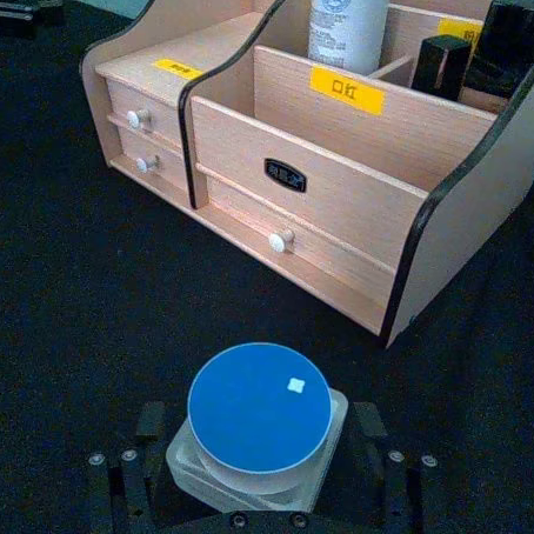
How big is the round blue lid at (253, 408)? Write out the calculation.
Physical span ≈ 5.1 cm
Opposite edges: (188, 408), (329, 408)
Span in the image = 329 − 188 = 141 px
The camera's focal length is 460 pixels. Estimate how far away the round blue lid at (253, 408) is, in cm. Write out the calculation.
Depth = focal length × physical span / span in the image = 460 × 5.1 / 141 = 16.6 cm
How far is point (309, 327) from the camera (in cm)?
26.4
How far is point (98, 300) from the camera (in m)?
0.29
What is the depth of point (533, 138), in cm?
25.9
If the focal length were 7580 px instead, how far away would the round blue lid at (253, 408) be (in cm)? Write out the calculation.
Depth = focal length × physical span / span in the image = 7580 × 5.1 / 141 = 274.2 cm
